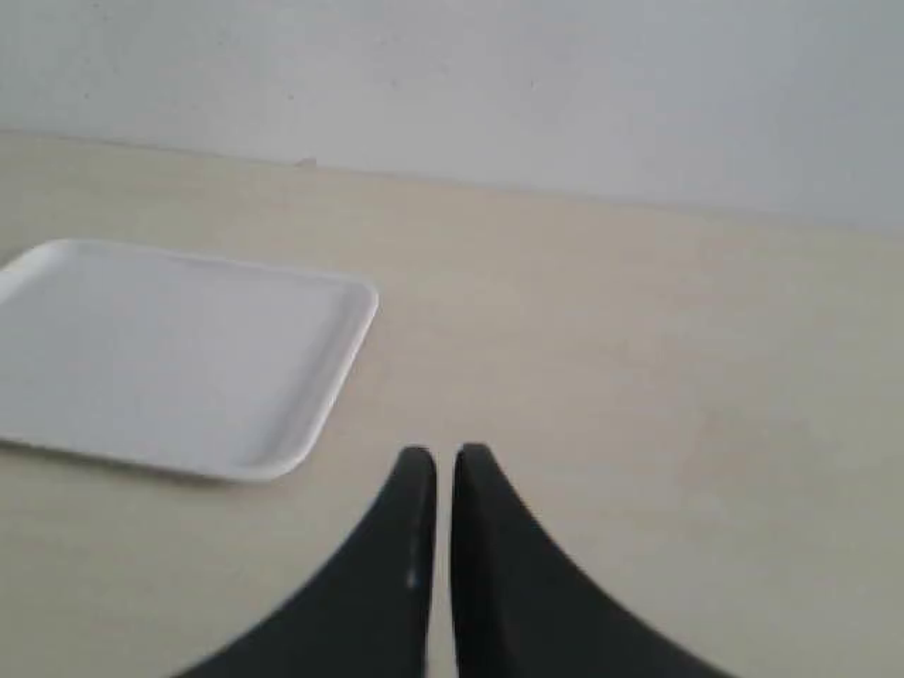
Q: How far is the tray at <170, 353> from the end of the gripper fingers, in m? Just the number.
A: 0.365
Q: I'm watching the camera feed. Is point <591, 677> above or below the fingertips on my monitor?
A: below
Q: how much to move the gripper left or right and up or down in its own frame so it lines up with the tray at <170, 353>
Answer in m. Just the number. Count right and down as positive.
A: [-0.172, 0.108]
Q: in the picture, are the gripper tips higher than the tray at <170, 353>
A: no
